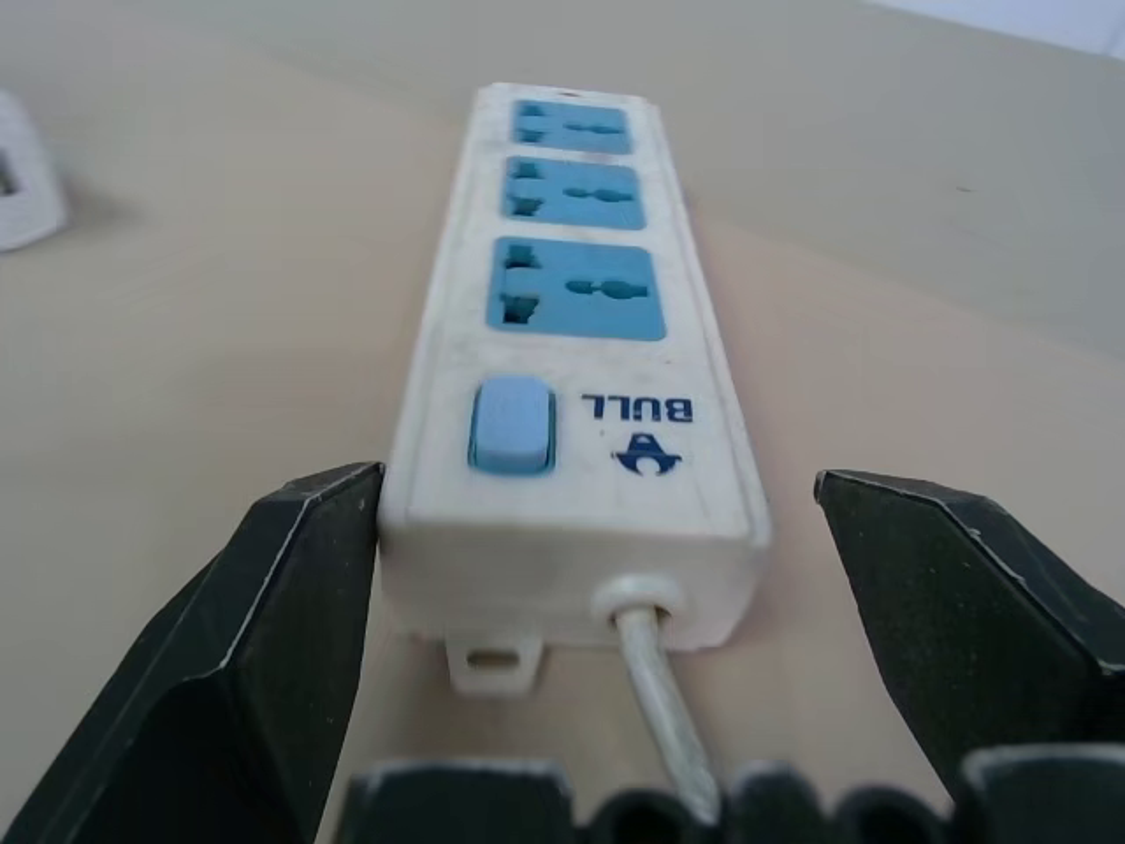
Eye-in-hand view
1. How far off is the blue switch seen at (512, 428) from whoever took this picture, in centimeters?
10.1 cm from the camera.
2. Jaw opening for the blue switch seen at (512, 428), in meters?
Just about 0.012 m.
